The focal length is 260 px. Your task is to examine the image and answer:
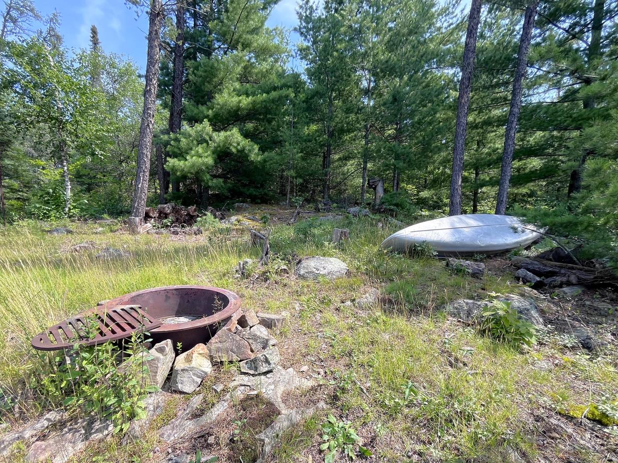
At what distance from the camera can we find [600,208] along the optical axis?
3.09m

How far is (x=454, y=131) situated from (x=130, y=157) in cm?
1351

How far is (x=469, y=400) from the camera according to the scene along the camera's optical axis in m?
1.65

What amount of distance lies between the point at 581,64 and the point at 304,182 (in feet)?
31.5

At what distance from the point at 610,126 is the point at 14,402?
5.92 m

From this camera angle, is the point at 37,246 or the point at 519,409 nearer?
the point at 519,409

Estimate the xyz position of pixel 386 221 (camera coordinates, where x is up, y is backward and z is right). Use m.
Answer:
(0.27, -7.50, 2.14)

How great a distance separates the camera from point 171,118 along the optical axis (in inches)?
380

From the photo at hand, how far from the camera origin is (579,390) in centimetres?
183

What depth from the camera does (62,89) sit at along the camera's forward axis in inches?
285

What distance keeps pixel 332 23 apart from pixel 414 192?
8069 millimetres

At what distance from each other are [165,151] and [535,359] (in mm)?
11724

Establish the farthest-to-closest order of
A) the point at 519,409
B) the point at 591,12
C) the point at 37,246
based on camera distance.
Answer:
the point at 591,12 → the point at 37,246 → the point at 519,409

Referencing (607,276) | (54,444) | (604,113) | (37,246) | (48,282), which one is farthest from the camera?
(604,113)

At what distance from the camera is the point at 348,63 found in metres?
9.54

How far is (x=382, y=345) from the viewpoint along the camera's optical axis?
216cm

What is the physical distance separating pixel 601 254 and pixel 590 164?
3.96 feet

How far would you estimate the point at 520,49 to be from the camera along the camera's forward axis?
6.88 metres

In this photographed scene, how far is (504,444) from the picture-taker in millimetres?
1414

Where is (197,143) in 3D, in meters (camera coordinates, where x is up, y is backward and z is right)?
(2.78, -8.13, -3.54)

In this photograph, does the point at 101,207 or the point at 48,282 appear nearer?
the point at 48,282

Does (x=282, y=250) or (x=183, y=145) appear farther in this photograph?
(x=183, y=145)

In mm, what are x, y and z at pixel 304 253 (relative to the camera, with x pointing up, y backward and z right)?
(-377, -4533, -97)
